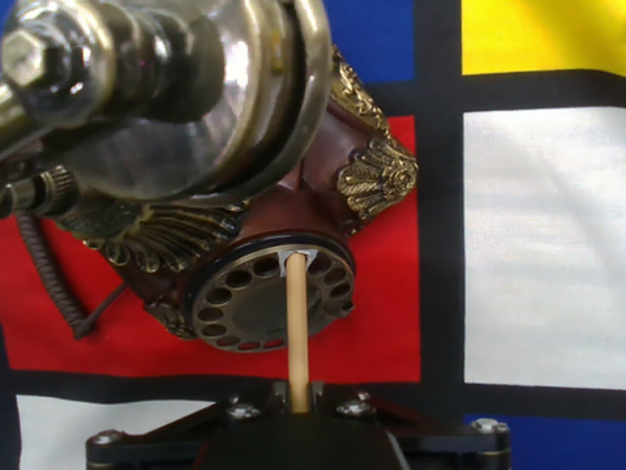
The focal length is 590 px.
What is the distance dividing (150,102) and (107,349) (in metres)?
0.349

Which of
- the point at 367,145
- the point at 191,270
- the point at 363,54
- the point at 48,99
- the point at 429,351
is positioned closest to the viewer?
the point at 48,99

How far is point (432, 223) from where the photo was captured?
1.157 feet

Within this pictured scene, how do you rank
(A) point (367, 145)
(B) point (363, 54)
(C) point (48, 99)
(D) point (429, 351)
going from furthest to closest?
1. (D) point (429, 351)
2. (B) point (363, 54)
3. (A) point (367, 145)
4. (C) point (48, 99)

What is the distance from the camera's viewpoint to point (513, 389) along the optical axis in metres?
0.368

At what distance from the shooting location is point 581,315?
1.148 feet

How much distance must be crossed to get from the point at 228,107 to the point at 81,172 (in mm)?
32

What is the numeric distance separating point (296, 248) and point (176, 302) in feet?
0.323

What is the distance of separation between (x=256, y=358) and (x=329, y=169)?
15.6 cm

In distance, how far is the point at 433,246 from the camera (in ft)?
1.166

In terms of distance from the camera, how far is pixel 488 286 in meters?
0.356

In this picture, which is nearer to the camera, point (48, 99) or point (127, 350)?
point (48, 99)

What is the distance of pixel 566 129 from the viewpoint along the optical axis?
0.327m

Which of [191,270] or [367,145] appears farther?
[367,145]

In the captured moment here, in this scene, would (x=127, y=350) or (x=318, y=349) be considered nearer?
(x=318, y=349)

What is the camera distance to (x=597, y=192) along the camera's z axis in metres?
0.332

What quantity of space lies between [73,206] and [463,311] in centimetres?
24.3

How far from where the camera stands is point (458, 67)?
0.330 metres

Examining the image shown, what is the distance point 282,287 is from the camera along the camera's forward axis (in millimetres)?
282

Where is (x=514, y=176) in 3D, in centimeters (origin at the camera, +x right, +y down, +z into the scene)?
(11.5, -3.3, 33.8)

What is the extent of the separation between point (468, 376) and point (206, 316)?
0.587ft

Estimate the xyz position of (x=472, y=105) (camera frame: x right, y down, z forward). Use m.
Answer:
(0.090, -0.073, 0.333)

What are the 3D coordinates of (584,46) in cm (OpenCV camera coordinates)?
(14.2, -9.9, 31.0)
